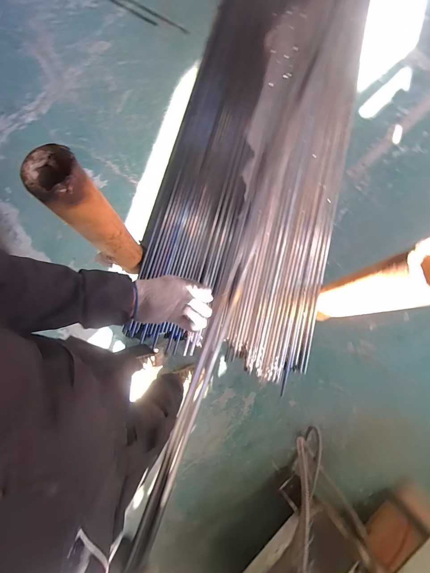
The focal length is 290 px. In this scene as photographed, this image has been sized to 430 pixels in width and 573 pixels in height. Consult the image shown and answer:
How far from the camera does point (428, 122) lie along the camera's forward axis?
1.65m

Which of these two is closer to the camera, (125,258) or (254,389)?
(125,258)

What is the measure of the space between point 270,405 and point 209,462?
37.4 centimetres

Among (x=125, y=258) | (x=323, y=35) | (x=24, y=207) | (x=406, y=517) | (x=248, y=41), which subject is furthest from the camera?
(x=24, y=207)

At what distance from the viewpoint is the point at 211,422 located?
1322 mm

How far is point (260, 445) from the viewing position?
1304mm

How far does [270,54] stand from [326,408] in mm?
1458

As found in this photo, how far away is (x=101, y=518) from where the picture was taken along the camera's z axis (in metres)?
0.32

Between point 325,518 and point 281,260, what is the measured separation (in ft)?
3.52

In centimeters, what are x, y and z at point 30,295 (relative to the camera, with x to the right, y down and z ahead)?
(-25.8, 1.2, 39.9)

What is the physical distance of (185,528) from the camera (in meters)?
1.21

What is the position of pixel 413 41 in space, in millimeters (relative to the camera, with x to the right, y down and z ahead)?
(1201, -1483, 1729)

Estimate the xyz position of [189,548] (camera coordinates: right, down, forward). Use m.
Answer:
(-0.105, 1.095, 1.191)

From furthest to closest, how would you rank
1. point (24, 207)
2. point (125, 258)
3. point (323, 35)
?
1. point (24, 207)
2. point (323, 35)
3. point (125, 258)

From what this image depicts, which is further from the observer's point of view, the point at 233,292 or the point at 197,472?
the point at 197,472

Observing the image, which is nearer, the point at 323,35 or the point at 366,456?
the point at 323,35

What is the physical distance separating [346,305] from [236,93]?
2.728ft

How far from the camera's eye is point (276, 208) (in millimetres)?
845

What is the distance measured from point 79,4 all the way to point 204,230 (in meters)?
2.02

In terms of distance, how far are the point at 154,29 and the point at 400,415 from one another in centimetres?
249.3

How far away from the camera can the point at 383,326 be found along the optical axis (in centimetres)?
141.9

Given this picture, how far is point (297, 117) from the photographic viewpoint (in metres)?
0.90

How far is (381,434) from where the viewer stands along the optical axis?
1273mm
